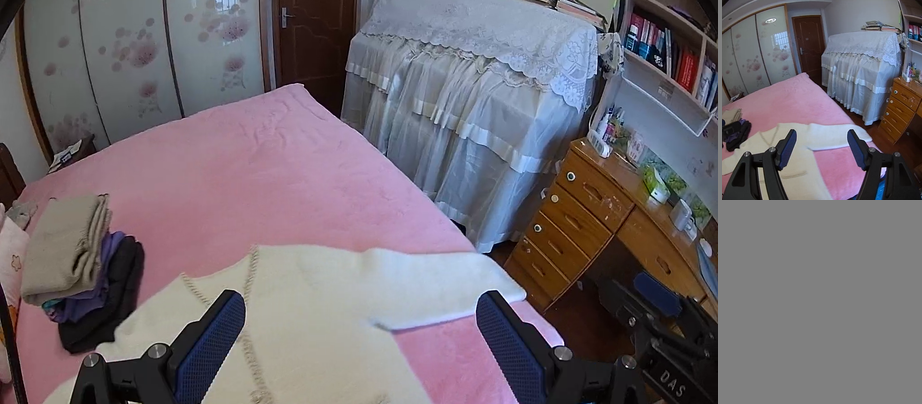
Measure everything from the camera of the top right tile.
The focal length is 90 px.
Q: need distance the surface at column 827, row 45 to the surface at column 894, row 113
Answer in metres.
A: 1.79
Q: How long would a straight line from the surface at column 749, row 92 to the surface at column 846, row 98 be (metres)?
A: 2.29
Q: Going by depth from the camera, is the surface at column 894, row 113 the nearer one relative to the surface at column 833, row 47?
A: yes
Q: what is distance of the surface at column 749, row 92 to the camera
Answer in metres.
A: 1.88
Q: which one closer to camera, the surface at column 827, row 45 or the surface at column 846, row 98?
A: surface at column 846, row 98
Q: please estimate depth for the surface at column 793, row 71
Answer in metres.
A: 2.19
Q: depth from camera for the surface at column 764, row 136
Answer in metres.
A: 0.56
Q: Estimate the distance that separates the surface at column 764, row 136 and the surface at column 833, row 47. Answer in metres.
A: 1.74
